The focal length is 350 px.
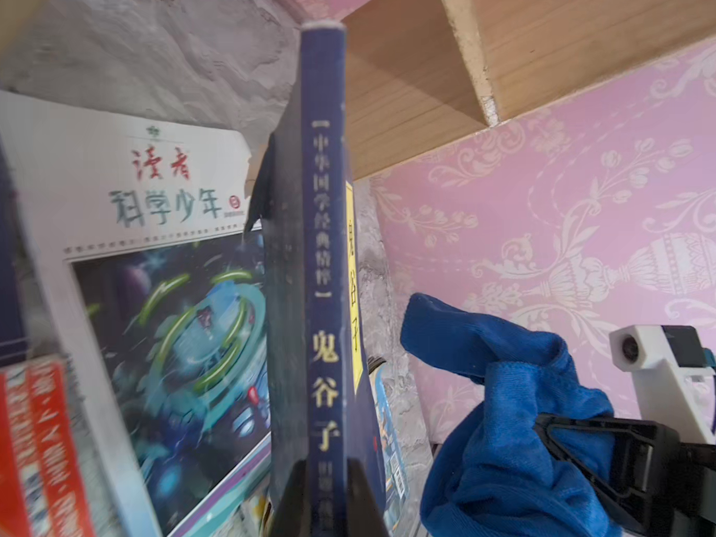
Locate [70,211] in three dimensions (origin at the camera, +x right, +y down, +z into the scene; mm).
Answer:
(-160, -29, 183)

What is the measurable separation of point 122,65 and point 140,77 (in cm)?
1.3

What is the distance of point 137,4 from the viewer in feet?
0.850

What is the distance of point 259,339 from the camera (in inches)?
11.52

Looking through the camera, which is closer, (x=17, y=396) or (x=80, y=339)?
(x=17, y=396)

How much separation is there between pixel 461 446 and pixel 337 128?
26.3 centimetres

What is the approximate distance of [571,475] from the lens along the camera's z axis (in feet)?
0.778

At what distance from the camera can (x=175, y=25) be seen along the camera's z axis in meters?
0.290

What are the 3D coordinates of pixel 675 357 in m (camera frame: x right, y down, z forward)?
(0.239, 0.064, 0.285)

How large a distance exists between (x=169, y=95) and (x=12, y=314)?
19.0cm

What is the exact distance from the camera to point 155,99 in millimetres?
257

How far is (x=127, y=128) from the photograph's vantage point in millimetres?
224

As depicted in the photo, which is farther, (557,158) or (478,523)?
(557,158)

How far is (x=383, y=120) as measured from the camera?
0.466 metres

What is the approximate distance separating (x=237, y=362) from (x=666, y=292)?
1.972 feet

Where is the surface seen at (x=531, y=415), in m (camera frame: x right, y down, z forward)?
(0.120, 0.097, 0.256)

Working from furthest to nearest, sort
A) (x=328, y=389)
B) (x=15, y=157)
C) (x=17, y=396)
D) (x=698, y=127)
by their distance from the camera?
(x=698, y=127) → (x=15, y=157) → (x=17, y=396) → (x=328, y=389)

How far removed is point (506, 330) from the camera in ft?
0.976

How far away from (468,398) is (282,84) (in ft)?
1.890

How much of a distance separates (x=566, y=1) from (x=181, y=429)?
1.642 ft

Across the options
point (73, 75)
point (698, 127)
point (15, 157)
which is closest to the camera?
point (15, 157)

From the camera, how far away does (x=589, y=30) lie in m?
0.373
